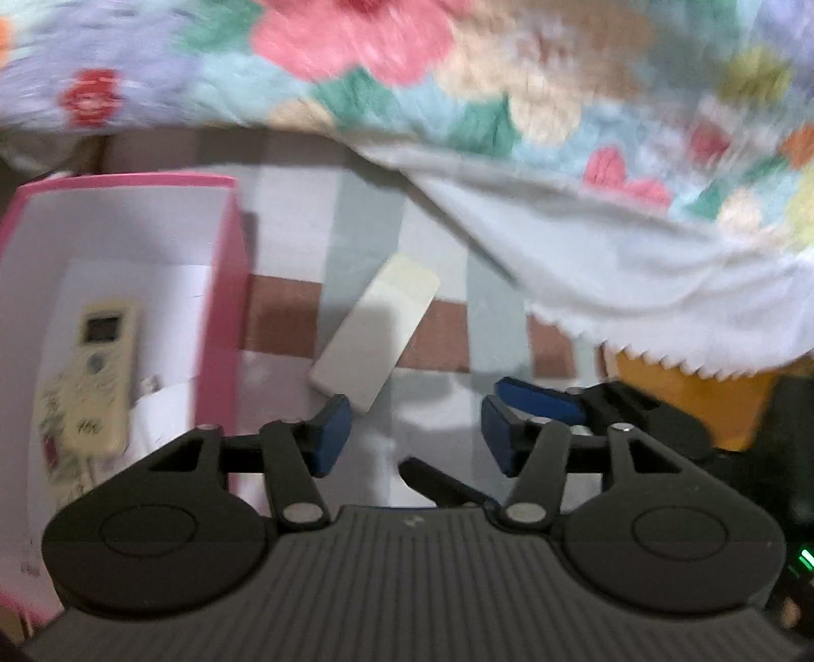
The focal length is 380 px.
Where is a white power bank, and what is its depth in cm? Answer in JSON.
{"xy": [360, 357], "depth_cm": 28.5}
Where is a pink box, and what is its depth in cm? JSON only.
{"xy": [153, 240], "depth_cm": 22.9}
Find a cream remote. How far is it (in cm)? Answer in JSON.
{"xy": [100, 373], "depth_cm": 20.5}
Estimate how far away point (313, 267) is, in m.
0.314
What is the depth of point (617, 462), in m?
0.071
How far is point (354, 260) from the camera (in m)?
0.325
